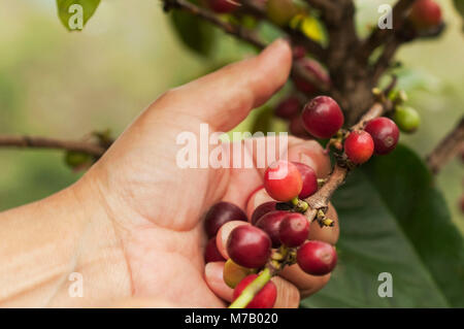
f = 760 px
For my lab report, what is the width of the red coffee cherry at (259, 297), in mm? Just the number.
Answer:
14
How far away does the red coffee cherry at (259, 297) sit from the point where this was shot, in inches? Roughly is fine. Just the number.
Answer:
10
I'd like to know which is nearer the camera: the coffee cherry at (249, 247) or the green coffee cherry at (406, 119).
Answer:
coffee cherry
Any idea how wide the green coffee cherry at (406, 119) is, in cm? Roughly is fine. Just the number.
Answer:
1
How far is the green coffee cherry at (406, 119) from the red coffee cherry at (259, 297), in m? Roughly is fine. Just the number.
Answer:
0.14
